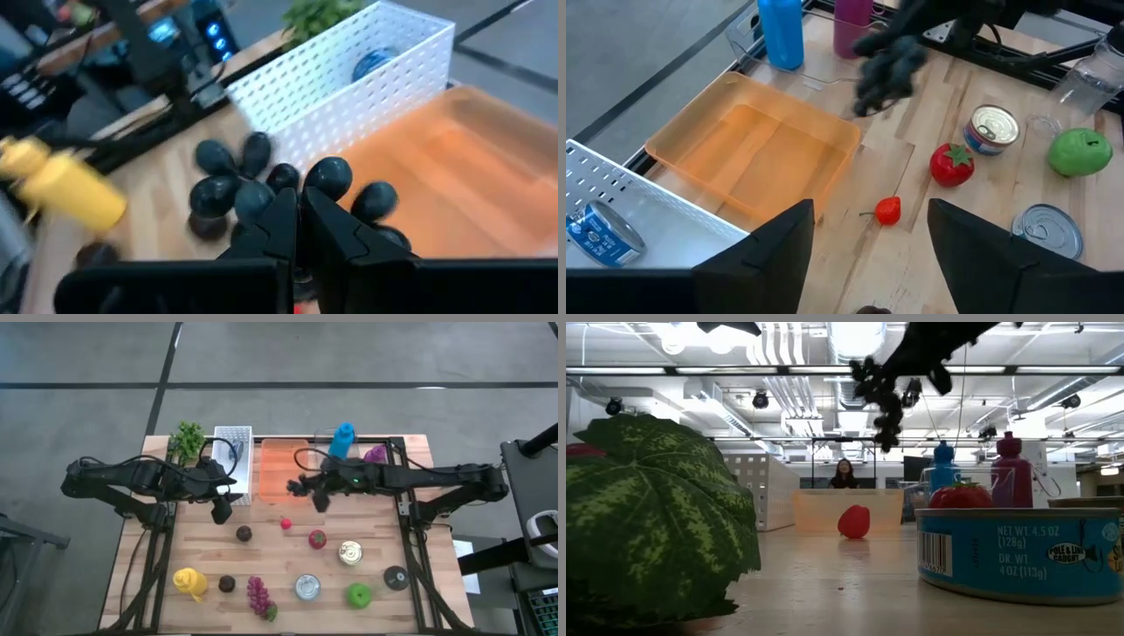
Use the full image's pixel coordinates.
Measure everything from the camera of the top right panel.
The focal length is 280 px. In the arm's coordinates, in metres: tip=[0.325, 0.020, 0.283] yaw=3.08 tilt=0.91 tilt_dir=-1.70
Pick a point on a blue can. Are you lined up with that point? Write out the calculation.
Blue can: at (596, 235)
Spot straight below the gripper: (837, 298)
Error right in the image ≈ -0.264 m
Error up in the image ≈ 0.050 m
Image right, in the arm's axes = (cos(yaw), sin(yaw)) = (cos(3.08), sin(3.08)) = (-0.998, 0.062)
Image up, in the arm's axes = (-sin(yaw), cos(yaw)) = (-0.062, -0.998)
Move = error right · image right + error up · image up = -0.264 · (-0.998, 0.062) + 0.050 · (-0.062, -0.998) = (0.260, -0.066) m
Goal = tip + move = (0.325, 0.020) + (0.260, -0.066) = (0.585, -0.046) m
Distance to move = √(0.260² + (-0.066)²) = 0.268 m
Lined up (within 0.02 m)? 0.268 ≥ 0.02, so no
